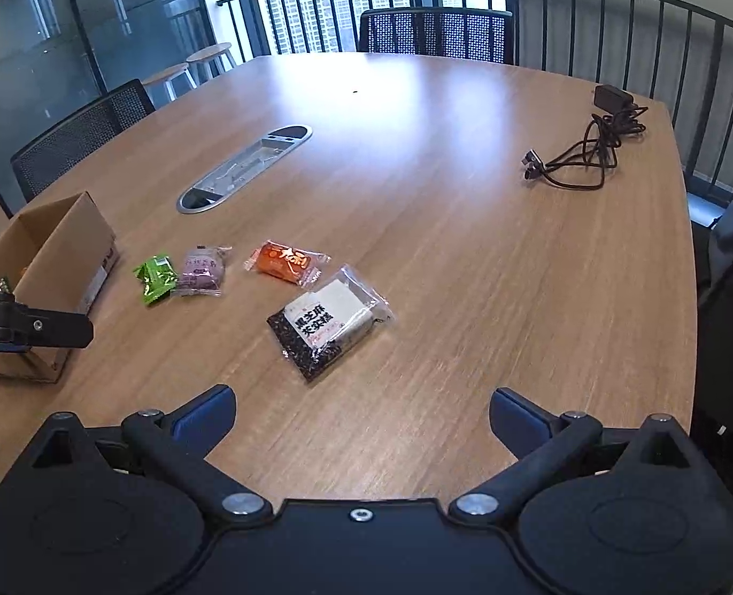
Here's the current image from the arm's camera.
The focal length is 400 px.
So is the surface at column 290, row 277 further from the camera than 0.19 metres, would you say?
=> yes
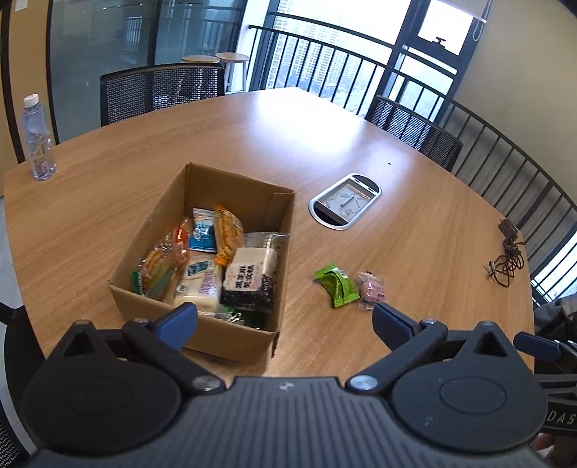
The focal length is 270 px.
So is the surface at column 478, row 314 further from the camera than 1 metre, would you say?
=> no
